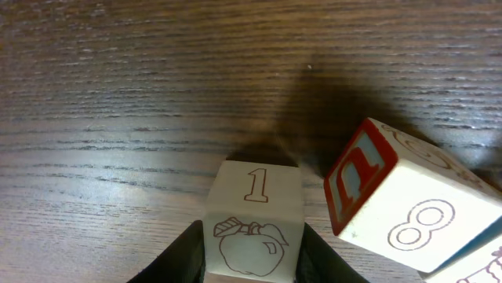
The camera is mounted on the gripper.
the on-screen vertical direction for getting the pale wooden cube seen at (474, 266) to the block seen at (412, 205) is up
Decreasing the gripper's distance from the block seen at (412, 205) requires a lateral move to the right.
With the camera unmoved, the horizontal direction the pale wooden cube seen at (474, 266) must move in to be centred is left.
